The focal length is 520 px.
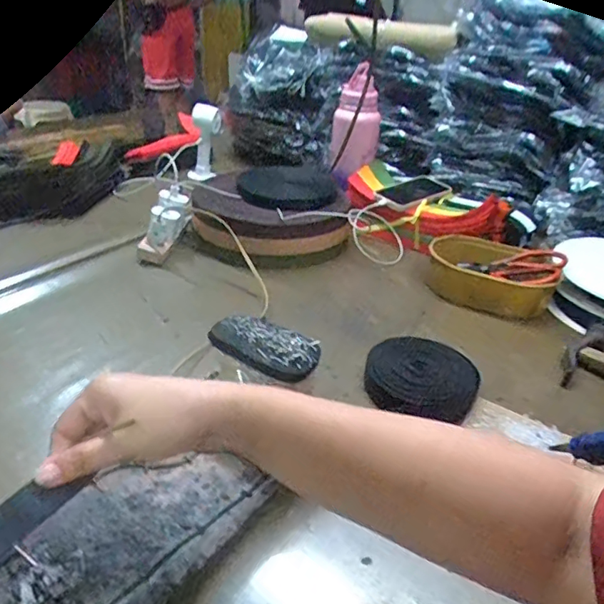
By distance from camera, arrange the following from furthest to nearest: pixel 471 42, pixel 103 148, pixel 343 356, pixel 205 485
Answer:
pixel 103 148 → pixel 471 42 → pixel 343 356 → pixel 205 485

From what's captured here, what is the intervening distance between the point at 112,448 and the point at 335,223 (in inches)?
22.10

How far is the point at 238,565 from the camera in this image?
0.391 meters

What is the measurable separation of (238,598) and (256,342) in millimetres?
193

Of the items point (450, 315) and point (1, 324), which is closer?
point (1, 324)

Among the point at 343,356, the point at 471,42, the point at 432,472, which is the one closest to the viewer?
the point at 432,472

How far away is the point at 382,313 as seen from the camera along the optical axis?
2.457 feet

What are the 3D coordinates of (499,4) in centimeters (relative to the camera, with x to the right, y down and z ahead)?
(33.7, -50.8, 88.5)

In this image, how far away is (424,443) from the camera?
0.308 metres

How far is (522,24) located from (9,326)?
0.851 metres

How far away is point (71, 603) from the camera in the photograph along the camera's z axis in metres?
0.317

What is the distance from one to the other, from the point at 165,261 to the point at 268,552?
1.620 feet

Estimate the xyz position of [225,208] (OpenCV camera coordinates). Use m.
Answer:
(-0.122, -0.149, 0.831)

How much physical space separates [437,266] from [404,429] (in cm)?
48.8

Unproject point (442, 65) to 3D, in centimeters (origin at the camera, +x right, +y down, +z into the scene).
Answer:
(24.6, -41.6, 91.1)

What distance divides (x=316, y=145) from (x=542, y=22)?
54.3 centimetres

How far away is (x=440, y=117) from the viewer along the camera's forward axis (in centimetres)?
96.5

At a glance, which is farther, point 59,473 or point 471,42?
point 471,42

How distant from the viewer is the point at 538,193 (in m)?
0.938

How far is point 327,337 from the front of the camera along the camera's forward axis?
2.227ft

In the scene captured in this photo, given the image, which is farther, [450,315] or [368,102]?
[368,102]

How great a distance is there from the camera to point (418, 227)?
0.894 meters

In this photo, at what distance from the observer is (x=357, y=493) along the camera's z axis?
1.038 feet
